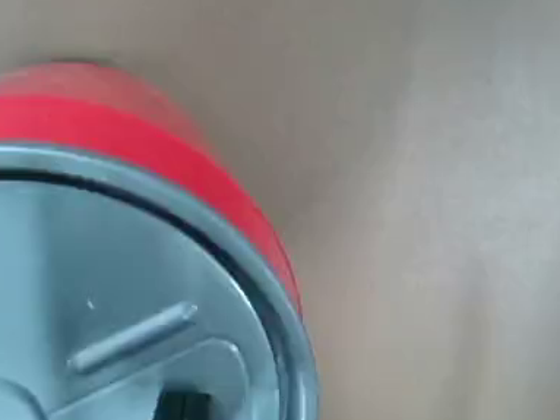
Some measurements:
Comparing pixel (170, 270) and pixel (440, 88), the more distant object is pixel (440, 88).
Comparing pixel (486, 378) and pixel (486, 97), the more distant object is pixel (486, 378).
The distance between the lens and pixel (470, 327) is 42.8cm.
The camera is separated from pixel (345, 394) by 41.9cm.
